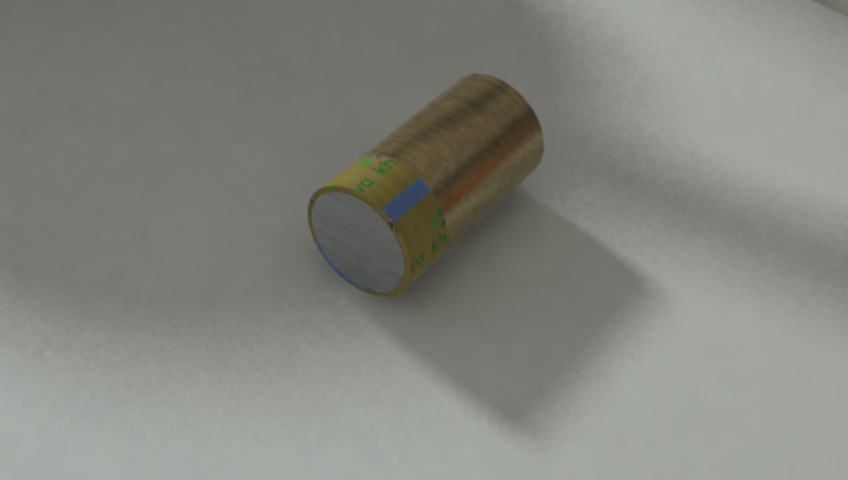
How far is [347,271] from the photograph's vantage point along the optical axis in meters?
0.341

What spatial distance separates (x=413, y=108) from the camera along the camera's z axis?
400 millimetres

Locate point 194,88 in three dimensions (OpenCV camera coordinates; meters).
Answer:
(-0.070, -0.046, 0.403)

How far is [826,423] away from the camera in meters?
0.317

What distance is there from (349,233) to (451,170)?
0.099ft

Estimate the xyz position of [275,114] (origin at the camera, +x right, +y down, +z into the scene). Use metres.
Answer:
(-0.044, -0.037, 0.395)

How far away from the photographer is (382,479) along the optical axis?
0.299m

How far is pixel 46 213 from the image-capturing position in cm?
35.9

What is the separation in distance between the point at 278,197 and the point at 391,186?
55mm

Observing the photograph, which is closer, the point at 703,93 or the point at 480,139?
the point at 480,139

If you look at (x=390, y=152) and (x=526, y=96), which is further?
(x=526, y=96)

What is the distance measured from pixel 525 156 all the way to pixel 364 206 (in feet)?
0.178

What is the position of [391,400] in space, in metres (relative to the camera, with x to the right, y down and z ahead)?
(-0.008, 0.038, 0.316)

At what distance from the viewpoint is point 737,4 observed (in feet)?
1.478

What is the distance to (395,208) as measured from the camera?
1.053 ft

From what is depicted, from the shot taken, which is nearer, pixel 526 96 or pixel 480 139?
pixel 480 139

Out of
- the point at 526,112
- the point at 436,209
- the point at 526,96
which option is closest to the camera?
the point at 436,209

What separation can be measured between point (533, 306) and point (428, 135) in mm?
51

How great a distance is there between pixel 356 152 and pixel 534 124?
57mm

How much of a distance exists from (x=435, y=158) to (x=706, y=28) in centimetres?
14.8

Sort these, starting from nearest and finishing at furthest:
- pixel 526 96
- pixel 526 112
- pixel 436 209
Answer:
1. pixel 436 209
2. pixel 526 112
3. pixel 526 96

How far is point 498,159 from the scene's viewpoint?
0.345 m

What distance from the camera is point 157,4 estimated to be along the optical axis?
43.5 centimetres
